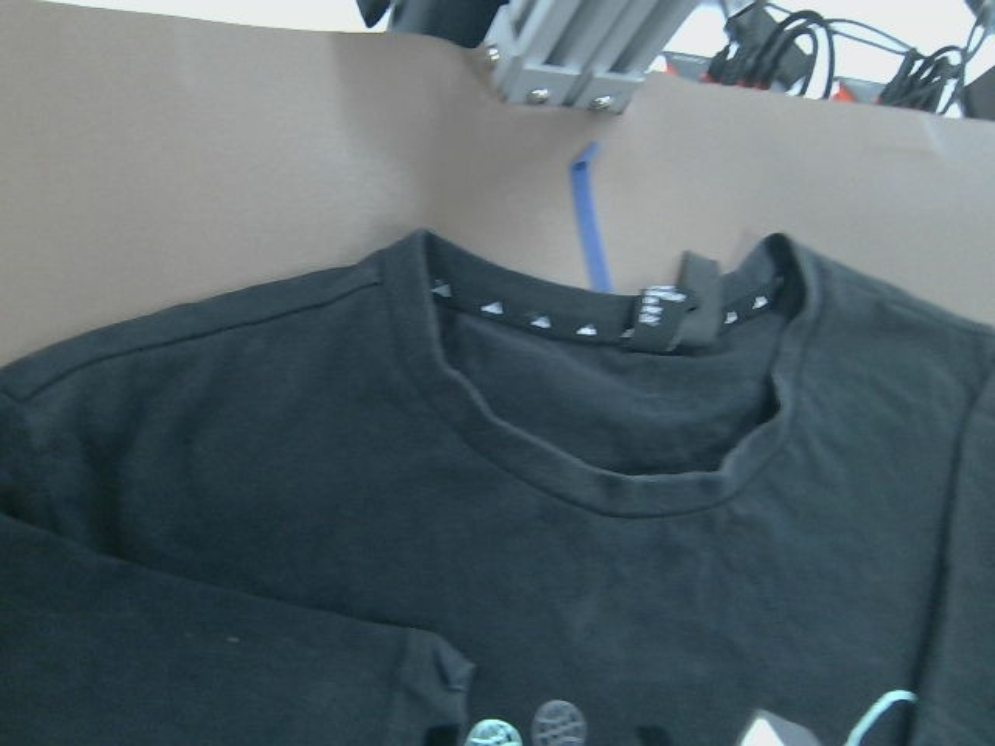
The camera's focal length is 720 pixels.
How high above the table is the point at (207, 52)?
Around 0.0 centimetres
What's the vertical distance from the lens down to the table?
Around 24.0 centimetres
